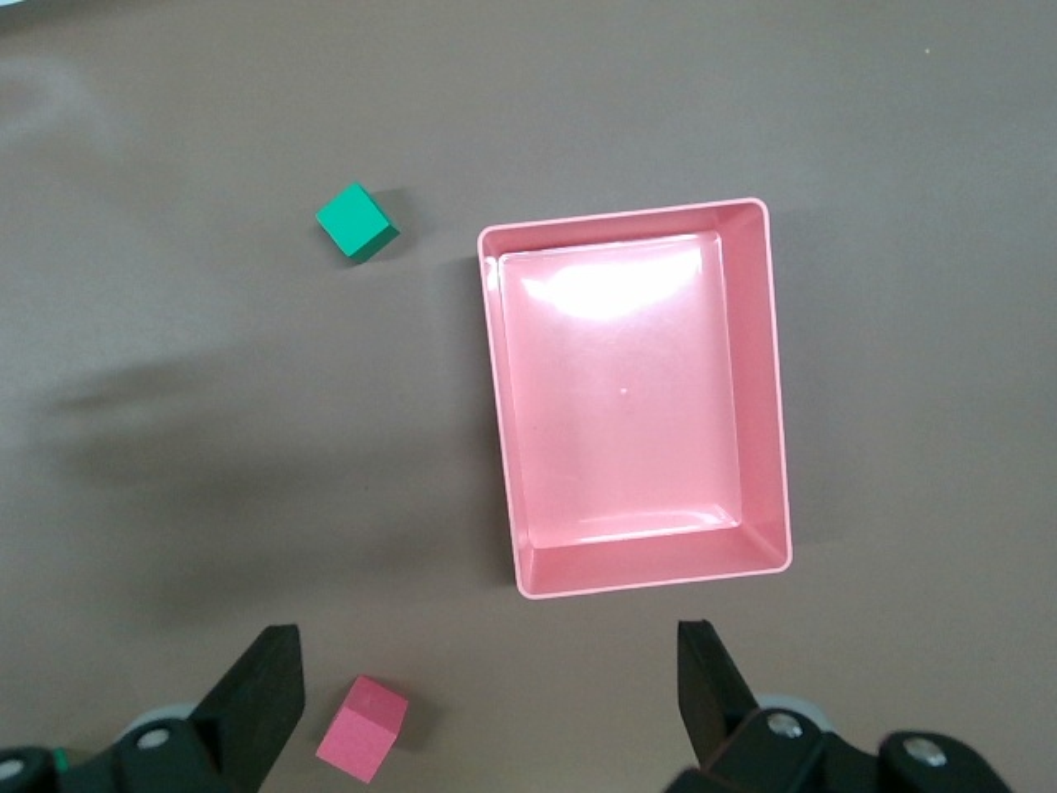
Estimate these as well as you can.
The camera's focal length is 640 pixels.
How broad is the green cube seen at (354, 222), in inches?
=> 2.3 inches.
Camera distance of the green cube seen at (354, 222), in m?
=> 0.574 meters.
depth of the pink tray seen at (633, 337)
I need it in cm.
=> 63.0 centimeters.
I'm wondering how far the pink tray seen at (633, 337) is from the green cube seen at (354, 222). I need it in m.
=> 0.283 meters.
